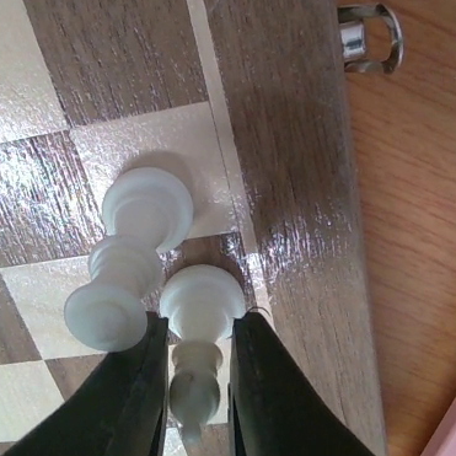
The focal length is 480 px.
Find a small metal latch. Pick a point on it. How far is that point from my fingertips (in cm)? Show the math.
Where the fingertips would meet: at (203, 339), depth ≈ 9.5 cm
Small metal latch: at (352, 16), depth ≈ 9.7 cm
Forward = object depth − fingertip depth = 9.7 − 9.5 = 0.2 cm
Right of the fingertips ≈ 3.0 cm
Down from the fingertips ≈ -6.5 cm
Distance = √(forward² + right² + down²) = √(0.2² + 3.0² + (-6.5)²) = 7.2 cm
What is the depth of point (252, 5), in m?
0.086
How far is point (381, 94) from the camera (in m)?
0.115
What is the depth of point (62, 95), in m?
0.096
